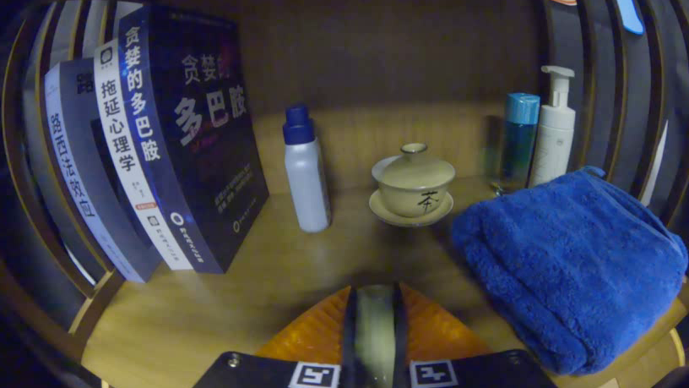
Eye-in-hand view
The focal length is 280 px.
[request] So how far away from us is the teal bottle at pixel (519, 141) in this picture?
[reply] ~24.8 cm
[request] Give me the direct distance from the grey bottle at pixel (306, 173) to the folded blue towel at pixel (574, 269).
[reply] ~22.2 cm
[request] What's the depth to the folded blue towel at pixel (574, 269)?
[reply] ~11.3 cm
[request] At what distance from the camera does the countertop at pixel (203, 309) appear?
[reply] ~19.2 cm
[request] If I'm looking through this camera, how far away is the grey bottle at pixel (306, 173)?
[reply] ~24.4 cm
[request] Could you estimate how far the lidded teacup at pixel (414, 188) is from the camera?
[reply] ~22.9 cm
